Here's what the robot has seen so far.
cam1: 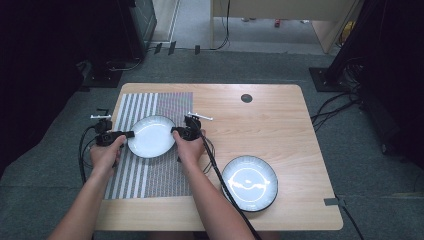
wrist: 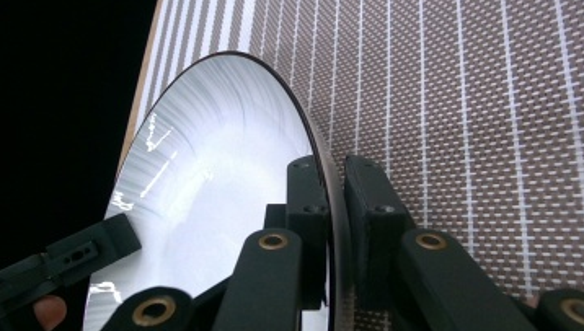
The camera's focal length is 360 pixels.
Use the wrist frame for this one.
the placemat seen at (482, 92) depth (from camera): 0.10 m.
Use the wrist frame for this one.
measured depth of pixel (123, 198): 0.20 m.
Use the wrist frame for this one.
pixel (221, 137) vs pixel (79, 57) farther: Pixel (79, 57).
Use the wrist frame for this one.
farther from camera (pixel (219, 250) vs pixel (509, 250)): Pixel (219, 250).
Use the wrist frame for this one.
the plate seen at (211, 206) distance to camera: 0.17 m.
